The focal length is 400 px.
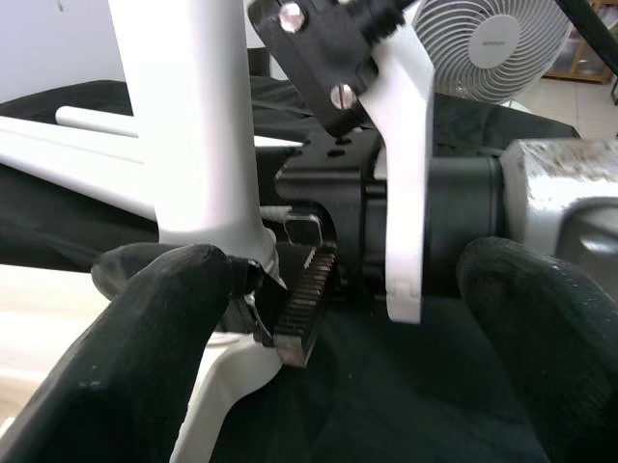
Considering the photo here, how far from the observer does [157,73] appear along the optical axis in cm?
12.1

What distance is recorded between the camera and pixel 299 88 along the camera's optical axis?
9.7 cm

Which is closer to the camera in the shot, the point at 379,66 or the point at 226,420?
the point at 379,66

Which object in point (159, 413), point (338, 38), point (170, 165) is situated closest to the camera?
point (159, 413)

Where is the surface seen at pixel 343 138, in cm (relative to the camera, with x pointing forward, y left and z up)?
(13.6, -1.1, 3.2)

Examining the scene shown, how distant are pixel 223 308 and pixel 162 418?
0.031 meters

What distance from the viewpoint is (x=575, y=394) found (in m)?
0.061

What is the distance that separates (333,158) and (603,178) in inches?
2.80

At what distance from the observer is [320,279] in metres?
0.116

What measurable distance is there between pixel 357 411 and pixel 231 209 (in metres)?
0.108

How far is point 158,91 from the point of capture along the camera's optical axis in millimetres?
124

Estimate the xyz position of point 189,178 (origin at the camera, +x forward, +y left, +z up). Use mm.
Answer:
(136, 43, 18)

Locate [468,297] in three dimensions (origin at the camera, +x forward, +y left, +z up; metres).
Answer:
(0.094, -0.038, -0.016)

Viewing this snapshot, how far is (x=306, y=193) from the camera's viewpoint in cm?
12.0

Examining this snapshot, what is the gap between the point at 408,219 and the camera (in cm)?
10.3

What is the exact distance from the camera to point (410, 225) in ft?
0.340

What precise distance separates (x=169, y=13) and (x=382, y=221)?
3.38 inches

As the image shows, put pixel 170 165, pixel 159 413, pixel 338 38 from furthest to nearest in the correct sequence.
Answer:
pixel 170 165 > pixel 338 38 > pixel 159 413

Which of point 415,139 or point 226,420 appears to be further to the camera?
point 226,420

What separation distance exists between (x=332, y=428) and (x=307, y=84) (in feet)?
0.475

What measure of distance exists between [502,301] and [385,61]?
5.8 cm

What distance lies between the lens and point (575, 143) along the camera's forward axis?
10.8cm
